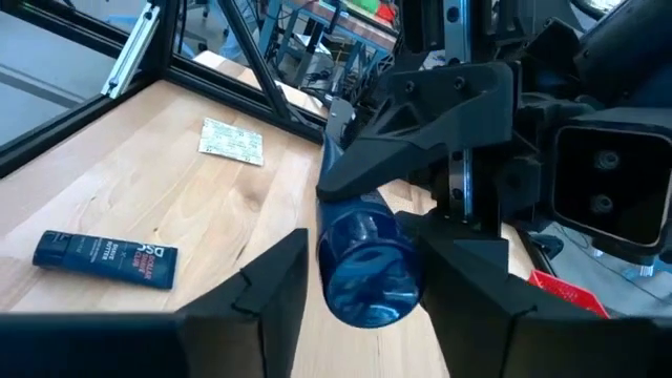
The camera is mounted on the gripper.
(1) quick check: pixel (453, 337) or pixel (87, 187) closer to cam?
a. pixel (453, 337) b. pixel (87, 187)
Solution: a
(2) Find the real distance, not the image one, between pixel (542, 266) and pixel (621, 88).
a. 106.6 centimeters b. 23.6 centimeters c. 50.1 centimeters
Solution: c
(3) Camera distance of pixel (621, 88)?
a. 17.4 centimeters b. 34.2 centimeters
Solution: a
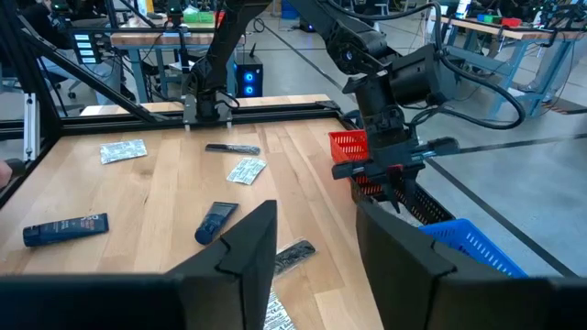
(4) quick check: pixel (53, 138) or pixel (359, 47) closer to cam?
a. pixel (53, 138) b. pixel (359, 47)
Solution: b
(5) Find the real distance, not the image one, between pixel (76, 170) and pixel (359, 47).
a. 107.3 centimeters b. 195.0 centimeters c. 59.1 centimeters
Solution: c
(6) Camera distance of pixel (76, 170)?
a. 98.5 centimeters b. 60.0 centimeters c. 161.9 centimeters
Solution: b
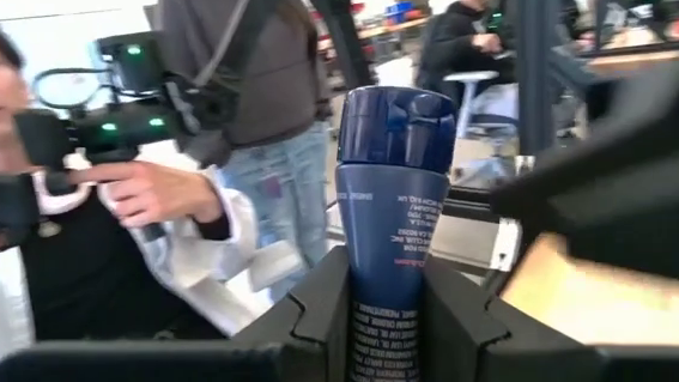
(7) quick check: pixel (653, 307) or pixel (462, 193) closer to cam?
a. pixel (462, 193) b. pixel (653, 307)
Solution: b
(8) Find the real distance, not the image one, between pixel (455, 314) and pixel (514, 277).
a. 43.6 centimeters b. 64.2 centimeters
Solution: a
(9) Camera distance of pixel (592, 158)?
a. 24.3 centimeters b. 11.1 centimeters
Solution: b
